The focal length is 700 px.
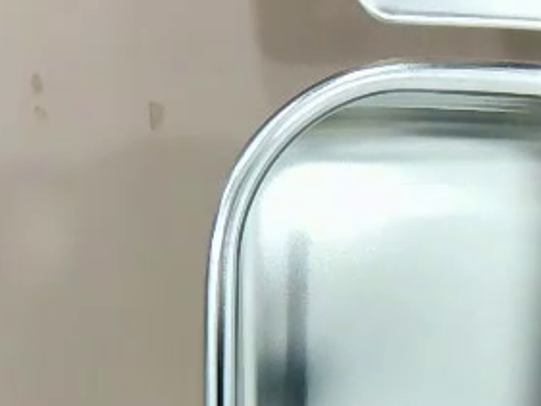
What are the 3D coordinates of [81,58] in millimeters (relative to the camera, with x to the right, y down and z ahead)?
(-90, -71, 325)

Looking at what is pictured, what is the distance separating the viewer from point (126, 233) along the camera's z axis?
325 mm

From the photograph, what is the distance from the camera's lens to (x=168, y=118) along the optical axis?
13.03 inches

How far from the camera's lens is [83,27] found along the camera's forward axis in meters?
0.33

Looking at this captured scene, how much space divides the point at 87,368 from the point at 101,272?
47mm

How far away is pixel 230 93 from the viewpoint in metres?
0.34

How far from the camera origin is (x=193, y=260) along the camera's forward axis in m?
0.33

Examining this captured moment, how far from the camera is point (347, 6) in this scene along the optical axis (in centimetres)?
34.9

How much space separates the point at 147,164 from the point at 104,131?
26 mm

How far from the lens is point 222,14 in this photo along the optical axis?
13.29 inches

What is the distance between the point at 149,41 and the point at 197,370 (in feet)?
0.53

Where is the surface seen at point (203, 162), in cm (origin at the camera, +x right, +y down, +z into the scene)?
(-3.2, -2.0, 33.2)

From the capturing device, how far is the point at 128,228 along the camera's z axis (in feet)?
1.07

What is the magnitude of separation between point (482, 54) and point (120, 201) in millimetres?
203

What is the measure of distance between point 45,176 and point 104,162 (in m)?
0.03

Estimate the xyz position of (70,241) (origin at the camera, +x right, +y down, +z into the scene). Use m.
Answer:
(-0.094, 0.017, 0.320)

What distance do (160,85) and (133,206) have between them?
0.196ft

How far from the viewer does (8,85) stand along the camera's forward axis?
31.9 centimetres
